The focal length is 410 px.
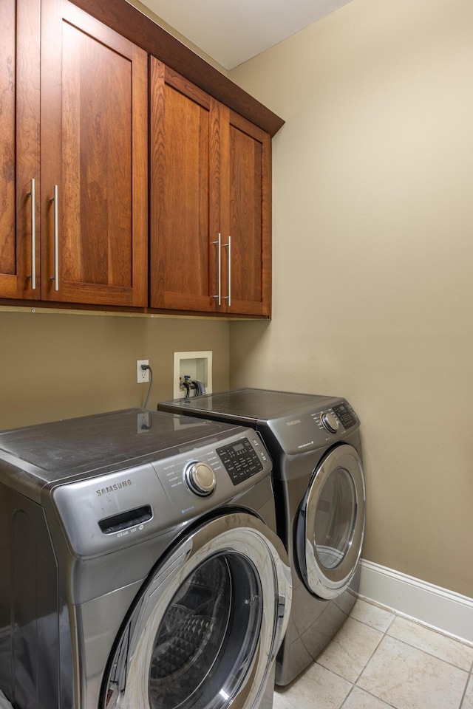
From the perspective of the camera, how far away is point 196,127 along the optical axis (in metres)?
1.72

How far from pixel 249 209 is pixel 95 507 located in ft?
5.38

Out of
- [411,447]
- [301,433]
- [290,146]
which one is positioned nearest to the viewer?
[301,433]

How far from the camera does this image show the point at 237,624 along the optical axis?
1170 millimetres

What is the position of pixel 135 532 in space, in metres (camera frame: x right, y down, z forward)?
(-0.21, 0.36, 0.84)

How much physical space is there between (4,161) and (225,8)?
1.47m

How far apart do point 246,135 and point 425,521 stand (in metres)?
1.96

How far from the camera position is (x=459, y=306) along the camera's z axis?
1.66 metres

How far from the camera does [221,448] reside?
44.9 inches

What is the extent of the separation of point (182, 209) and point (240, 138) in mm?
600

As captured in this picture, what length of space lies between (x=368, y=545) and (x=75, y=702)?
150 cm

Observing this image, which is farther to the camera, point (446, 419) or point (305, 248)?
point (305, 248)

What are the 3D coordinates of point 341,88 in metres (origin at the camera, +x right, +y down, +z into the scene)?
(0.50, -1.26, 1.95)

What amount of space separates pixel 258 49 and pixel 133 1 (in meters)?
0.69

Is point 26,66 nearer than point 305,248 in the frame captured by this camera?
Yes

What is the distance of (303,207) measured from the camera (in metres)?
2.09

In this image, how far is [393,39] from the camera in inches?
70.5

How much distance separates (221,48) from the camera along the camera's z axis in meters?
2.22

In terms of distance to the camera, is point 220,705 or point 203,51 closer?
point 220,705

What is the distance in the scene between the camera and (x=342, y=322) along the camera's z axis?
6.50ft

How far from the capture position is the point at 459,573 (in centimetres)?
168

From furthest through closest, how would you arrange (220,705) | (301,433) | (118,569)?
(301,433)
(220,705)
(118,569)

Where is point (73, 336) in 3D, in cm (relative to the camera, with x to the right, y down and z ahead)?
(-67, -7, 168)
